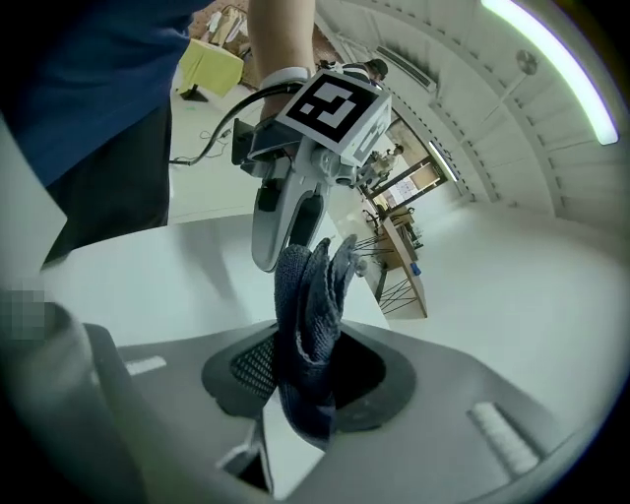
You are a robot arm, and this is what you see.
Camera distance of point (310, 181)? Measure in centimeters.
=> 12.7
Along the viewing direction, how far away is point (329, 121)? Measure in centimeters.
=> 7.8
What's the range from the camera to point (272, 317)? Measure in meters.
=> 0.189
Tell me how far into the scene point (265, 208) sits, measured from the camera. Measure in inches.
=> 5.0
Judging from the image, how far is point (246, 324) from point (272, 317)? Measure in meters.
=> 0.038
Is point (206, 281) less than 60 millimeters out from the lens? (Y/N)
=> N
